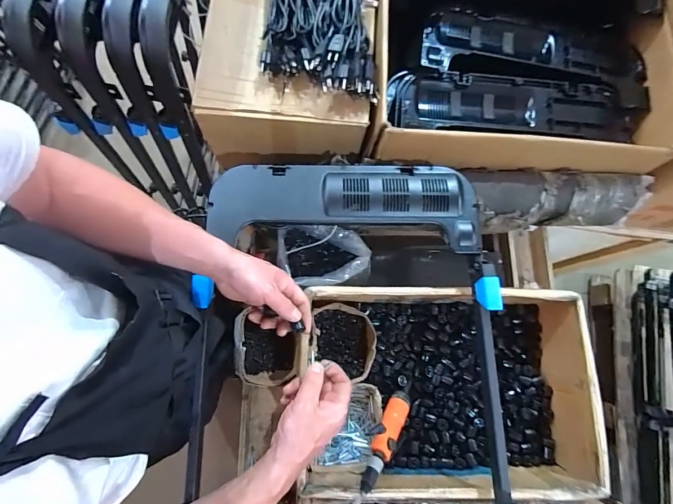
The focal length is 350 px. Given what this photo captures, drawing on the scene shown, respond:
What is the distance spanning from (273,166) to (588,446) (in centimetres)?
75.3

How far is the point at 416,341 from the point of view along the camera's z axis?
77.2 centimetres

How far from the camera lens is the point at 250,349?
771 millimetres

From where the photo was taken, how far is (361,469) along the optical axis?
662 millimetres

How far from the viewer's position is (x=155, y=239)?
446 mm

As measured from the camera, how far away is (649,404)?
4.261ft

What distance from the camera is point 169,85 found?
0.61 meters

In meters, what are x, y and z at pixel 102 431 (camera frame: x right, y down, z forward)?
(-0.198, 0.151, 0.286)

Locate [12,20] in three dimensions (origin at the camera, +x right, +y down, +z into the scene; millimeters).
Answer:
(-523, -373, 540)

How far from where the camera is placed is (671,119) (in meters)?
0.73

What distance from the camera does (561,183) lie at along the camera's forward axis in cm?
70.8

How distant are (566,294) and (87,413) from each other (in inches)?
29.03

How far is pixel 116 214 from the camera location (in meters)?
0.42

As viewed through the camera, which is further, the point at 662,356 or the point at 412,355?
the point at 662,356

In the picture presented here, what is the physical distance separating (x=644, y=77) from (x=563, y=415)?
28.25 inches

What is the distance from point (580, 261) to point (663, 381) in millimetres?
569

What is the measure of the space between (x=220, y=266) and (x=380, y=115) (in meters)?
0.41

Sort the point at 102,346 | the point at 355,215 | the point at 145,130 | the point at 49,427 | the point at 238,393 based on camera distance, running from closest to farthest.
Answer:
1. the point at 49,427
2. the point at 102,346
3. the point at 355,215
4. the point at 145,130
5. the point at 238,393

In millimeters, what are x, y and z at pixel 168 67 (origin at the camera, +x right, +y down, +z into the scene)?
(-290, -318, 590)

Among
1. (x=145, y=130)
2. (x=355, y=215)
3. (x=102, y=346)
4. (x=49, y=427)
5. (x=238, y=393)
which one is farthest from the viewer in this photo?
(x=238, y=393)

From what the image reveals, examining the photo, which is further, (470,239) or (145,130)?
(145,130)

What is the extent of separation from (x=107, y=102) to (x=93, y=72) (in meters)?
0.06

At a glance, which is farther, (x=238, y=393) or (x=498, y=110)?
(x=238, y=393)
